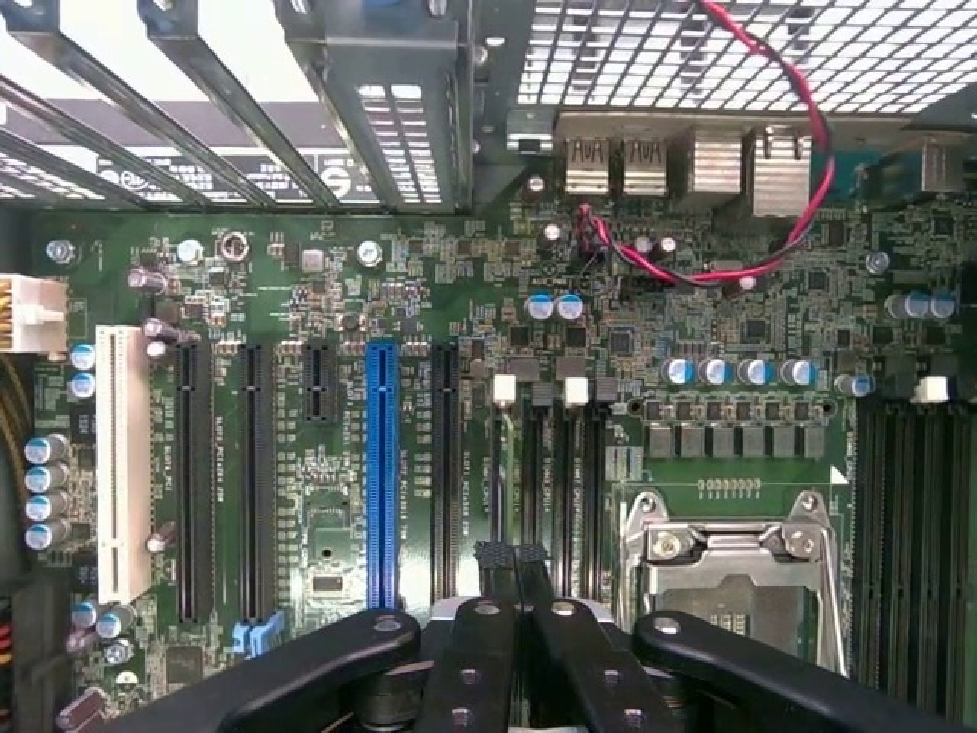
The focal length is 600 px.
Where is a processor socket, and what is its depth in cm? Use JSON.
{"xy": [731, 564], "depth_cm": 19.6}
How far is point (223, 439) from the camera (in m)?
0.198
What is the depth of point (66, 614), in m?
0.191
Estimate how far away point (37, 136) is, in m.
0.133
